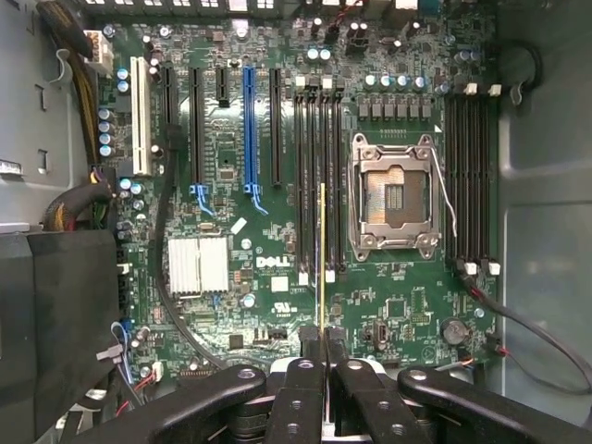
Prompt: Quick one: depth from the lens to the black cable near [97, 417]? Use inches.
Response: About 9.8 inches

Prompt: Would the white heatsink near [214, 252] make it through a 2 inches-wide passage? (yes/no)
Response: Yes

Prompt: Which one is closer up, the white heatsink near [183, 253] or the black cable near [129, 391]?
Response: The black cable

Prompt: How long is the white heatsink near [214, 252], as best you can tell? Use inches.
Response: About 1.6 inches

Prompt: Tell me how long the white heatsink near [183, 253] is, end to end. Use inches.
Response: About 1.7 inches

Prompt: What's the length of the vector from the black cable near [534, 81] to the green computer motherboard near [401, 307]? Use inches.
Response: About 7.9 inches

